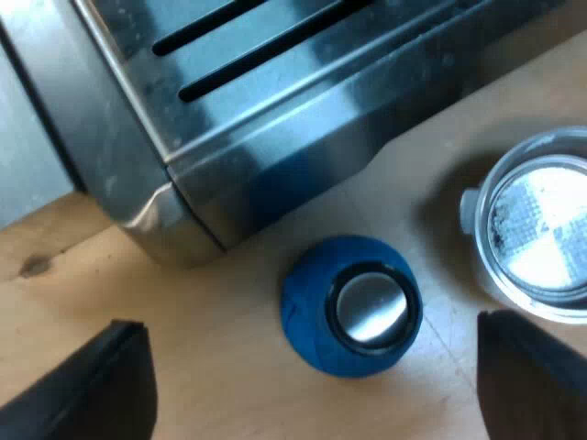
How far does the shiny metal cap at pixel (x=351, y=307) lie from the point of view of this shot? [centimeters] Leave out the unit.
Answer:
14.0
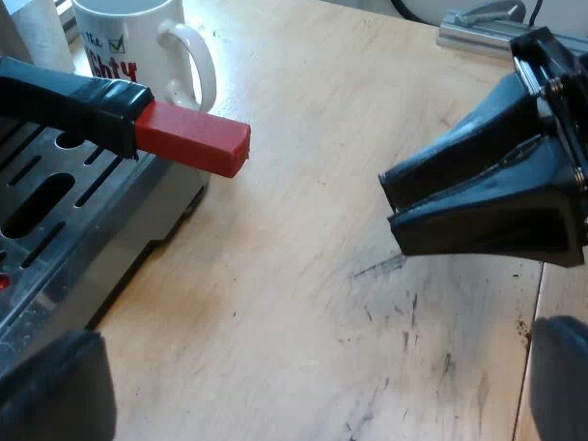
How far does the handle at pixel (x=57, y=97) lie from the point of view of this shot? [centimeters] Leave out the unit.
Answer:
25.5
